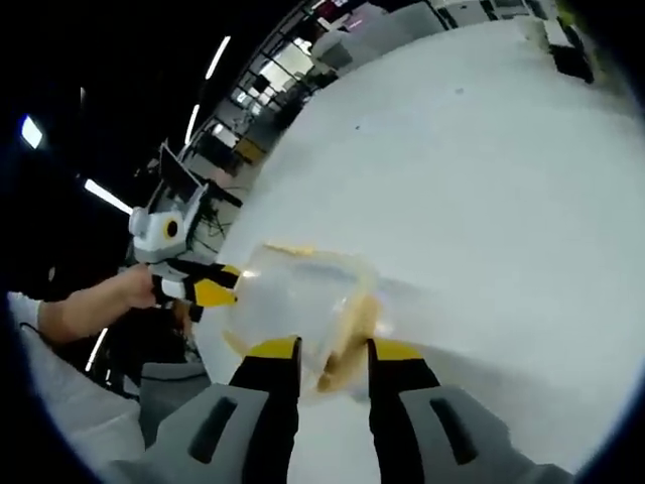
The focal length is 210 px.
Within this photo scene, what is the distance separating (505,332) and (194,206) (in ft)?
2.864

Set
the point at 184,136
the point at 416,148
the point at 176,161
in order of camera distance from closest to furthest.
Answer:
1. the point at 416,148
2. the point at 176,161
3. the point at 184,136

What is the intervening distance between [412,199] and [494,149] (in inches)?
4.33

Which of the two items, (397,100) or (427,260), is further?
(397,100)

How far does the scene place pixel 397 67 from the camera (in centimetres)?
41.1

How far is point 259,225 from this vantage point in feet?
1.543

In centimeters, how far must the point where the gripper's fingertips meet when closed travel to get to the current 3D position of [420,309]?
6.5

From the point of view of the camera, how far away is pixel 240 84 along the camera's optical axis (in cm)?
391.7

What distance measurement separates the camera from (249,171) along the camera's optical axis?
4458 mm

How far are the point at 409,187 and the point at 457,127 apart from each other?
10.8cm

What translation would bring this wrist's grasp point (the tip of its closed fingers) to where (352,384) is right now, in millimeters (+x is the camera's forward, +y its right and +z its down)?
(31, 7, 66)

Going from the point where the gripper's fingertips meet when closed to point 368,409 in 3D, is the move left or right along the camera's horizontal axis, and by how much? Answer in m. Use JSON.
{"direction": "right", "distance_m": 0.019}

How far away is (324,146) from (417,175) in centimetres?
28.0

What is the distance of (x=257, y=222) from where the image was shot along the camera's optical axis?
490 millimetres

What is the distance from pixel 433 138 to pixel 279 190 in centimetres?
36.3

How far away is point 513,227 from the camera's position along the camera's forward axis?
123mm

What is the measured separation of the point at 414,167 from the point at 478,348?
197mm

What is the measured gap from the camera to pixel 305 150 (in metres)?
0.497

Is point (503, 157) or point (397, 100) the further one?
point (397, 100)

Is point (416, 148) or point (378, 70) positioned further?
point (378, 70)

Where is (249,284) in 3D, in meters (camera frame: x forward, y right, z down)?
(0.212, -0.087, 0.041)

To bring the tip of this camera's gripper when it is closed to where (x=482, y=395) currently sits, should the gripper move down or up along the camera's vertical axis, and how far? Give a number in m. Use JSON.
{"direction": "down", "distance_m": 0.045}

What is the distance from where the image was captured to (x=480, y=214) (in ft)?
0.488

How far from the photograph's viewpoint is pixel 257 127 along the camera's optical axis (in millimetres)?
4364

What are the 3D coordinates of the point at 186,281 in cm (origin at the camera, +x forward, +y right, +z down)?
(19.4, -16.0, 4.0)

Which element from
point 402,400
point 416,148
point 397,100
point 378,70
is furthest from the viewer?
point 378,70

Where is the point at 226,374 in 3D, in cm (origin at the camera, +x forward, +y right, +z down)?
(30.1, -19.1, 23.3)
